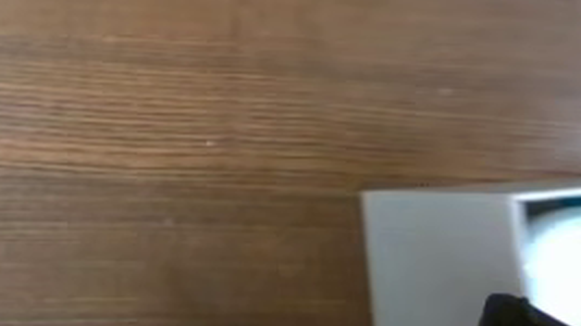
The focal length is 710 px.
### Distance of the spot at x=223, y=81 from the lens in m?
0.309

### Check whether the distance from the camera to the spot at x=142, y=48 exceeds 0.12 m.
Yep.

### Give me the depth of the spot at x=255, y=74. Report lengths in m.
0.314

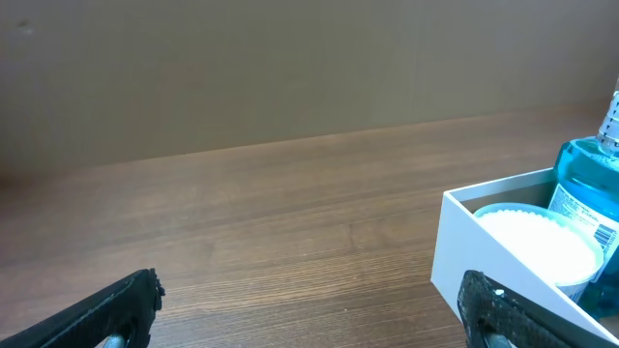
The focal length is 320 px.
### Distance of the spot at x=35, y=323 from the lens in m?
0.299

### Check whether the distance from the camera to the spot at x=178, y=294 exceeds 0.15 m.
Yep.

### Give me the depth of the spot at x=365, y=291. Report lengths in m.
0.296

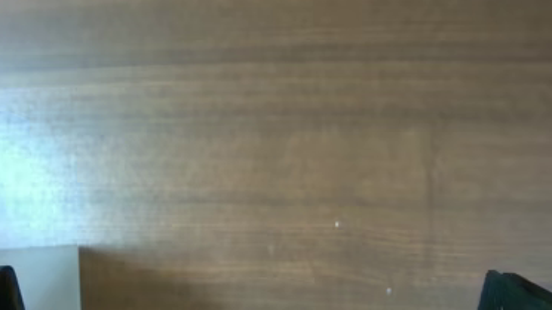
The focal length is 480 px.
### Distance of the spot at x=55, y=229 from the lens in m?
0.339

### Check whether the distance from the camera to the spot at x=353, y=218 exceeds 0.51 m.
Nope.

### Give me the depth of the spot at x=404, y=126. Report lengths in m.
0.324

